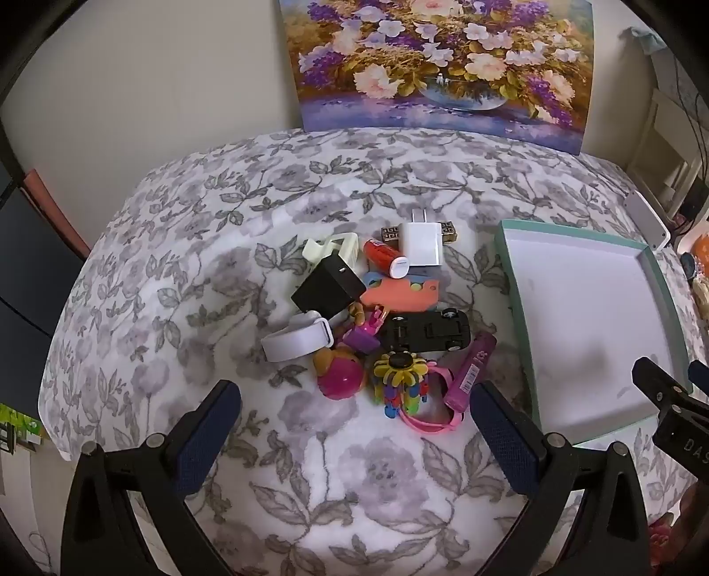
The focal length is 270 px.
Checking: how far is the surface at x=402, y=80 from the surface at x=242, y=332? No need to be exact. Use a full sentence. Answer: The distance from the surface at x=402, y=80 to the surface at x=242, y=332 is 483 millimeters.
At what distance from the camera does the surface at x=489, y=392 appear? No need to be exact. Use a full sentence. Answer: The surface at x=489, y=392 lies at roughly 86 millimeters from the camera.
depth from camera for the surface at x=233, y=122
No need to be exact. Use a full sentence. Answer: Judging by eye, the surface at x=233, y=122 is 484 millimeters from the camera.
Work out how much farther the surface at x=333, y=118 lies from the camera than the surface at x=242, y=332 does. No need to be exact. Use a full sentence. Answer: The depth offset of the surface at x=333, y=118 relative to the surface at x=242, y=332 is 179 millimeters.
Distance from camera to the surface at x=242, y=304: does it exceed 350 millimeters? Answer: No
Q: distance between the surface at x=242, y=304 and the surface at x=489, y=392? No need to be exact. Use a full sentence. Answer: The surface at x=242, y=304 and the surface at x=489, y=392 sit about 255 millimeters from each other.
